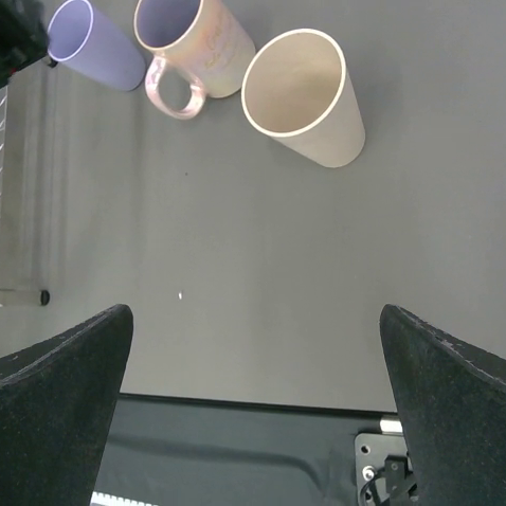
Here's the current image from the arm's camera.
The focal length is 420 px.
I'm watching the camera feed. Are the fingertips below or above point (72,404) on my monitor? Above
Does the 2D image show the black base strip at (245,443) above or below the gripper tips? Below
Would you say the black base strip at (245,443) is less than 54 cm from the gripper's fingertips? Yes
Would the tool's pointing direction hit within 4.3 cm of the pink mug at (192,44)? No
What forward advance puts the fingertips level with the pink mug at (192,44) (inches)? About 13.3 in
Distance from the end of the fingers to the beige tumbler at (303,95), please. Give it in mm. About 302 mm
